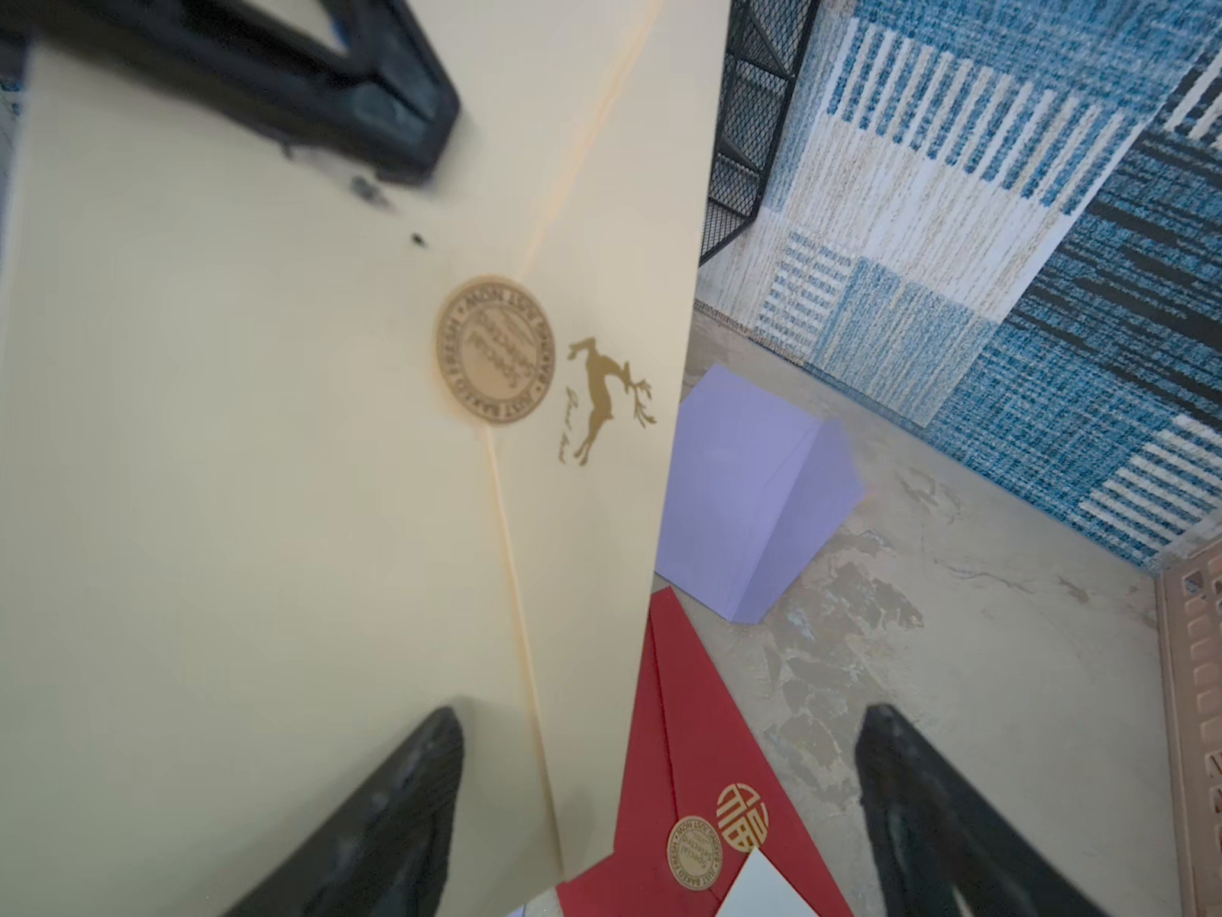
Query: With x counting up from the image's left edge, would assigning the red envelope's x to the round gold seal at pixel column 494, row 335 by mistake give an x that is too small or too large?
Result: too large
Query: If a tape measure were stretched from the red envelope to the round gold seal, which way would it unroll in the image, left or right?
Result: left
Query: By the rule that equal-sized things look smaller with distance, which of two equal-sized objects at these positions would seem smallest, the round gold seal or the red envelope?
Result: the red envelope
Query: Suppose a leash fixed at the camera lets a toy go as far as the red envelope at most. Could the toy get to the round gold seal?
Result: yes
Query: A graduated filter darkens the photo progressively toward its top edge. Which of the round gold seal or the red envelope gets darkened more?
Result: the round gold seal
